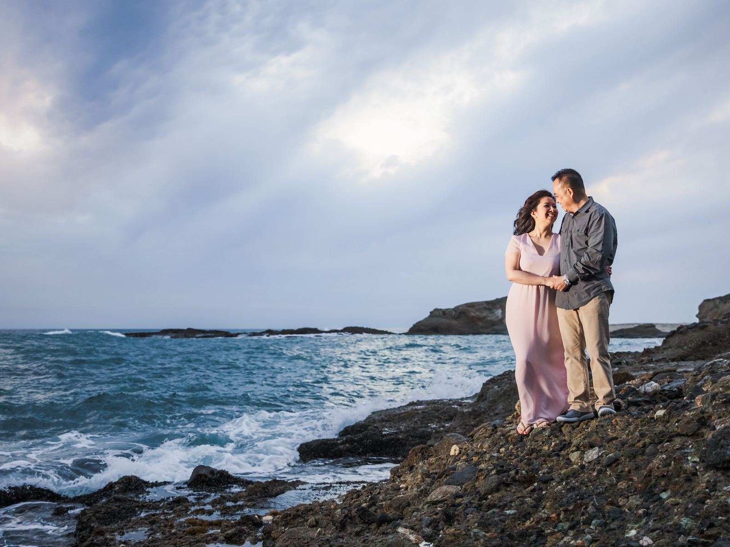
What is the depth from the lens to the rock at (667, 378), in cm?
515.6
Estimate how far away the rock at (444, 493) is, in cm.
369.5
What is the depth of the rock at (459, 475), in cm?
392.8
